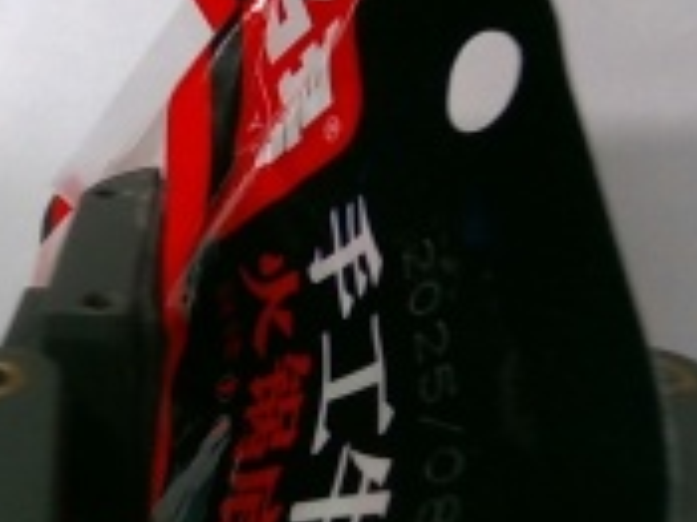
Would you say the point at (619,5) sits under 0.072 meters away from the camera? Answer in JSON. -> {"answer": false}
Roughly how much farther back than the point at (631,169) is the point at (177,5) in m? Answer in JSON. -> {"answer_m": 0.092}
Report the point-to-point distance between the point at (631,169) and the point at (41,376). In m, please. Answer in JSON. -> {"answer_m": 0.089}
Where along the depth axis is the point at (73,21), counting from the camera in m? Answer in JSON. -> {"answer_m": 0.250}
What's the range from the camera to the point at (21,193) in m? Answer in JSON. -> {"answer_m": 0.223}
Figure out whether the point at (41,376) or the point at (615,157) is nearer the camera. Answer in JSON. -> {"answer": "point at (41,376)"}
